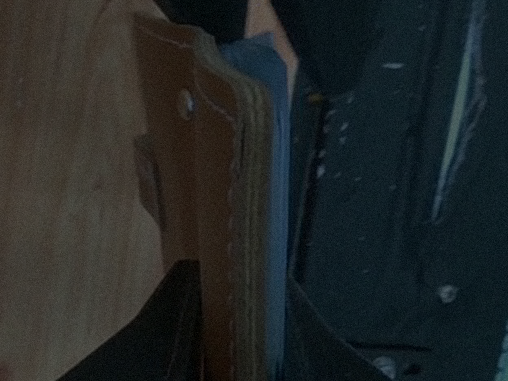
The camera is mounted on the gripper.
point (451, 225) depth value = 35.1 centimetres.
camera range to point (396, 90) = 33.2 centimetres.
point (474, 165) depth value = 34.7 centimetres.
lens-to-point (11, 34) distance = 29.0 centimetres.
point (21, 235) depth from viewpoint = 30.7 centimetres.
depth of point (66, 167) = 30.5 centimetres.
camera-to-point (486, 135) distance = 34.6 centimetres.
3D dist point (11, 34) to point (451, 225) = 22.3 centimetres.
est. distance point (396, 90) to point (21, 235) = 18.3 centimetres.
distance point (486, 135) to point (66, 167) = 20.0 centimetres.
